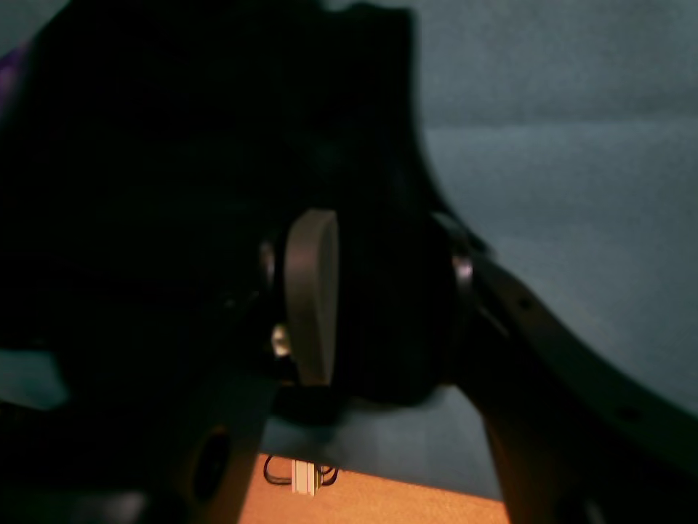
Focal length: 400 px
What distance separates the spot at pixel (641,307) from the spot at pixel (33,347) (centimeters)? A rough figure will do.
29 cm
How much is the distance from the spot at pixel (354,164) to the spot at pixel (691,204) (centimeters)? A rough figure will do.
14 cm
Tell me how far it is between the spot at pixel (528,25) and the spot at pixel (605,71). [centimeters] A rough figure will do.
4 cm
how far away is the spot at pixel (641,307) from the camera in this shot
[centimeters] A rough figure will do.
16 cm
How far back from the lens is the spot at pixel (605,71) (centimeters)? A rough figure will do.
16 cm
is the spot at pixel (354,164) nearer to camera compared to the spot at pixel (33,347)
yes
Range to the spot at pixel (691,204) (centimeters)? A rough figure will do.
15 cm
